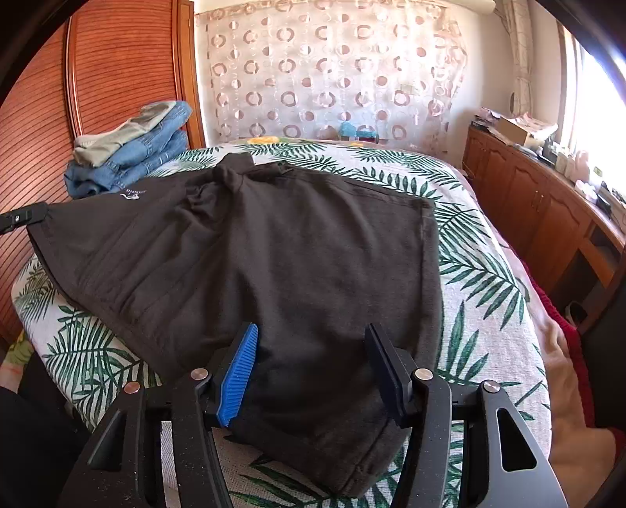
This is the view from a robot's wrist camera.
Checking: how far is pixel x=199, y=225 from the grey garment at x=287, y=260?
0.098 meters

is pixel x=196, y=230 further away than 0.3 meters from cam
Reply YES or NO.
NO

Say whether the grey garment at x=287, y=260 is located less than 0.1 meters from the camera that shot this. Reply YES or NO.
NO

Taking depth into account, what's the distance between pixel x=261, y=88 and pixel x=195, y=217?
2.138 meters

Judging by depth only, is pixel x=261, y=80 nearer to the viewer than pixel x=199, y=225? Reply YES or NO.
NO

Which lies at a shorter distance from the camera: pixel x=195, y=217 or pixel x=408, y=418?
pixel x=408, y=418

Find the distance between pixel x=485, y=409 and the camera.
0.055 meters

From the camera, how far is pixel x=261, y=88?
1.703 meters

